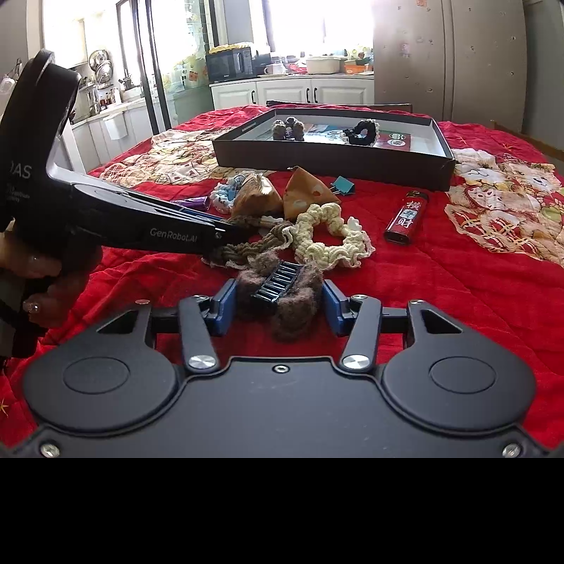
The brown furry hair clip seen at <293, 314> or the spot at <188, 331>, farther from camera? brown furry hair clip seen at <293, 314>
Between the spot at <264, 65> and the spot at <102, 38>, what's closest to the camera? spot at <264, 65>
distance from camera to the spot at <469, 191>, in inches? 10.2
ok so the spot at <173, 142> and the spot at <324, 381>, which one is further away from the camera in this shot spot at <173, 142>
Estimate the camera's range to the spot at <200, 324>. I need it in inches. 2.9
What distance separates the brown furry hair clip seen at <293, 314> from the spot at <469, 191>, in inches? 10.9
